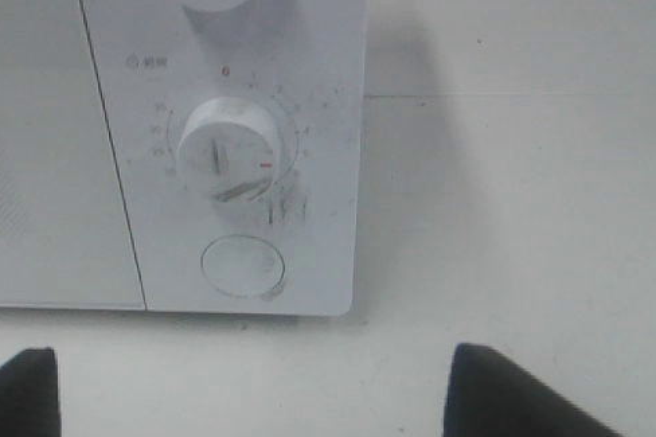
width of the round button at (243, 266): 4 cm
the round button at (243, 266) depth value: 29 cm
